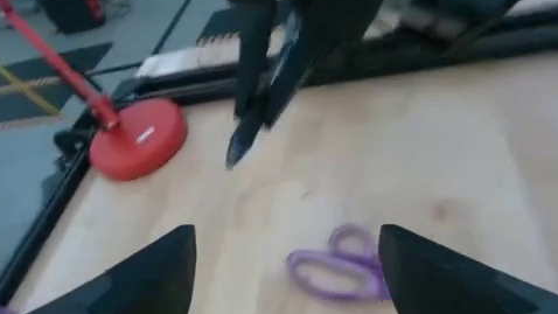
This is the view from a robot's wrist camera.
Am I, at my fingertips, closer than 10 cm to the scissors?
no

